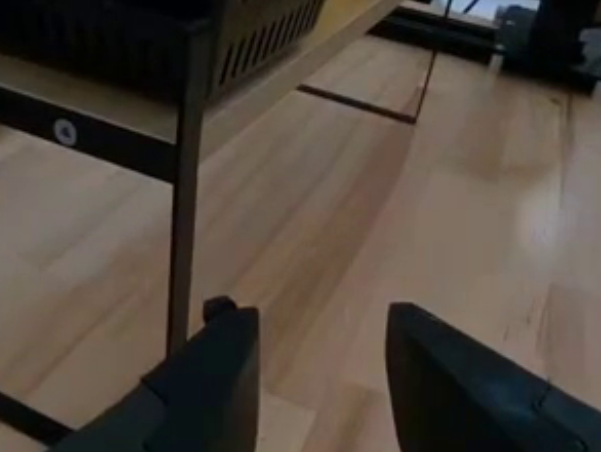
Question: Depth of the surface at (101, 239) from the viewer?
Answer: 36.5 cm

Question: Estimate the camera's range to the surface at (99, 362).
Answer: 29.3 cm

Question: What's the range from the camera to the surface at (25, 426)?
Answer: 26.1 cm

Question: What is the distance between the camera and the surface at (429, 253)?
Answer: 40.6 cm

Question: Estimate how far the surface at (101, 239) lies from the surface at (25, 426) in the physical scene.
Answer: 12.7 cm

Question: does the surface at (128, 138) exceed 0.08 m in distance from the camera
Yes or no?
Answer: yes

